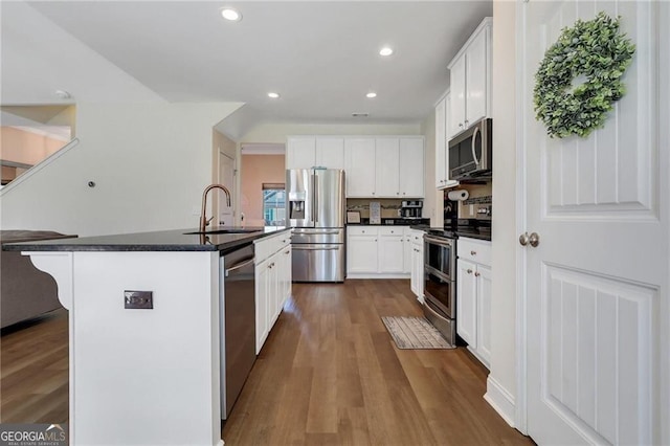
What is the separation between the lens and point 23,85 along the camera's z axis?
395cm

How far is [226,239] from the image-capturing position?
150 centimetres

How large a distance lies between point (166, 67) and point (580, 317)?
415cm

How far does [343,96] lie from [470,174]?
7.52 feet

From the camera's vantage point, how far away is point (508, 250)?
1513 mm

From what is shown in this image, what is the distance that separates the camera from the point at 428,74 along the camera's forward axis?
130 inches

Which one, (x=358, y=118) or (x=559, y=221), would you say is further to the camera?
(x=358, y=118)

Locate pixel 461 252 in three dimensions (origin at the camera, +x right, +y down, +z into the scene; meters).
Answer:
(0.96, 0.23, 2.19)

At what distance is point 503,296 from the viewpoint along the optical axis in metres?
1.55

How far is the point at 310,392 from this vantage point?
168cm

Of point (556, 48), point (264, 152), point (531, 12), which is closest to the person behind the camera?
point (556, 48)

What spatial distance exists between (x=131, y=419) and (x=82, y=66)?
4.22m

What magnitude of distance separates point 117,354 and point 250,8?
251 cm

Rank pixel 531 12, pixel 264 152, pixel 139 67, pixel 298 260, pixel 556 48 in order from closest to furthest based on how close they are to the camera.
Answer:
pixel 556 48, pixel 531 12, pixel 139 67, pixel 298 260, pixel 264 152

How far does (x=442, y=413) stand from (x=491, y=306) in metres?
0.65

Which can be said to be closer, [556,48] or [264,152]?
[556,48]

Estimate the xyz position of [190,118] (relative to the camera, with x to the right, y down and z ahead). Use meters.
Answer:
(-2.19, -1.57, 4.34)

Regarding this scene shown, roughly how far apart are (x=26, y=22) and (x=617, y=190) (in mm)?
4571

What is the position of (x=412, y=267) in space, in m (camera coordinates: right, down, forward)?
(0.94, 0.54, 3.46)

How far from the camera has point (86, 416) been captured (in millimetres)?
1202

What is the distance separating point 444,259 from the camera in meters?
2.42

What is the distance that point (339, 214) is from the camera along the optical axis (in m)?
4.55

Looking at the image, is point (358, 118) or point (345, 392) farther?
point (358, 118)
